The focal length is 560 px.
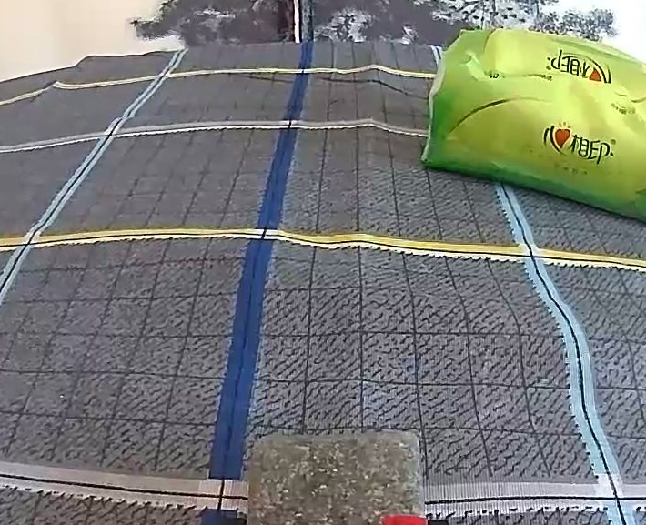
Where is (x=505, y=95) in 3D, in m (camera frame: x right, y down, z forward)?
(0.077, -0.075, 0.228)

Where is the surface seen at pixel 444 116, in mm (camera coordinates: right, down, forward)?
(53, -67, 241)

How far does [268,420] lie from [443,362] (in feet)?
0.181

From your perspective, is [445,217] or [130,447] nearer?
[130,447]

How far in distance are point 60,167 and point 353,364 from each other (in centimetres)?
20.8

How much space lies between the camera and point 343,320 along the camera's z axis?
6.96 inches

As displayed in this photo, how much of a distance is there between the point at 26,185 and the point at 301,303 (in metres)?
0.180

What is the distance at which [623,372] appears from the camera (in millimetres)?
160

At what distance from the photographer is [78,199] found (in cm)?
24.9

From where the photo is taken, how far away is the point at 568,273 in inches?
7.87

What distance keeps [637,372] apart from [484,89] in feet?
0.439

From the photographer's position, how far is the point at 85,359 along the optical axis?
0.165 metres

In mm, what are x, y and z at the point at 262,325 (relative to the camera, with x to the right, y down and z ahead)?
(-19, 20, 176)

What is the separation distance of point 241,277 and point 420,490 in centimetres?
11.0

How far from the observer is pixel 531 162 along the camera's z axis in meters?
0.234

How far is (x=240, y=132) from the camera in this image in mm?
296

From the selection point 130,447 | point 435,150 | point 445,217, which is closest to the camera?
point 130,447

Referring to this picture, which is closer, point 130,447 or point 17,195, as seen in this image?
point 130,447

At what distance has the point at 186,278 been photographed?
7.65 inches

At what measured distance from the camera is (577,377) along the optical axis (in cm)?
15.8

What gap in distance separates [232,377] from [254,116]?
195mm

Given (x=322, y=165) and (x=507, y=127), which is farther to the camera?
(x=322, y=165)

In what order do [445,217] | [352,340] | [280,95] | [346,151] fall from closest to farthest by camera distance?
[352,340], [445,217], [346,151], [280,95]
